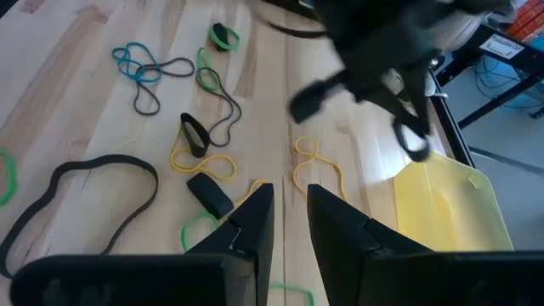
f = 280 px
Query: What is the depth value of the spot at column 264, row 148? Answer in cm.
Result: The spot at column 264, row 148 sits about 36.9 centimeters away.
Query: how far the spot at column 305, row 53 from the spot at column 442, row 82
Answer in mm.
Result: It comes to 1790 millimeters.
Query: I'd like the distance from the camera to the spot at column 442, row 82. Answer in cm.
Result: About 188.4 centimeters from the camera.
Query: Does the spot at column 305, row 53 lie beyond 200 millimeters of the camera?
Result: yes
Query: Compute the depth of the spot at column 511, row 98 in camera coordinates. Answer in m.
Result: It's 1.472 meters away.
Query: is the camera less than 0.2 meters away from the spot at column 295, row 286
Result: no
